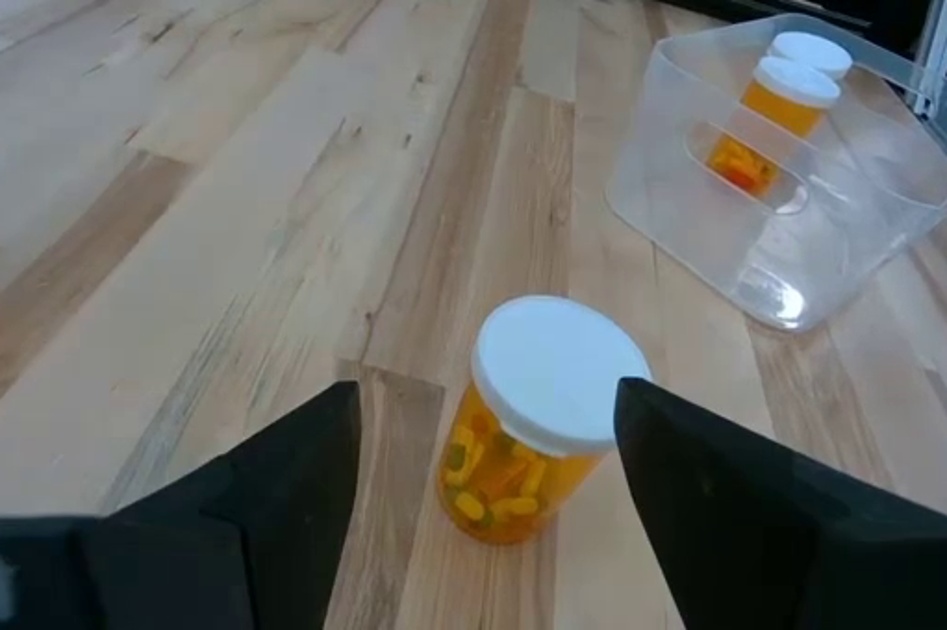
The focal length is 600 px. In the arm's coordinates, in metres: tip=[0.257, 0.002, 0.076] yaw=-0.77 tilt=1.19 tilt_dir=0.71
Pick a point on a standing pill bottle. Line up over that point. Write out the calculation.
Standing pill bottle: pixel (532, 428)
Where the gripper would land: (402, 602)
Offset right in the image ≈ 0.018 m
Offset up in the image ≈ 0.016 m
Image right, in the arm's axes = (cos(yaw), sin(yaw)) = (cos(-0.77), sin(-0.77)) = (0.718, -0.696)
Image up, in the arm's axes = (-sin(yaw), cos(yaw)) = (0.696, 0.718)
Move = offset right × image right + offset up × image up = 0.018 × (0.718, -0.696) + 0.016 × (0.696, 0.718) = (0.024, -0.001) m
New position = tip + move = (0.257, 0.002) + (0.024, -0.001) = (0.281, 0.001) m
Length of the move = √(0.024² + (-0.001)²) = 0.024 m
Lined up already (within 0.02 m)? 0.024 ≥ 0.02, so no
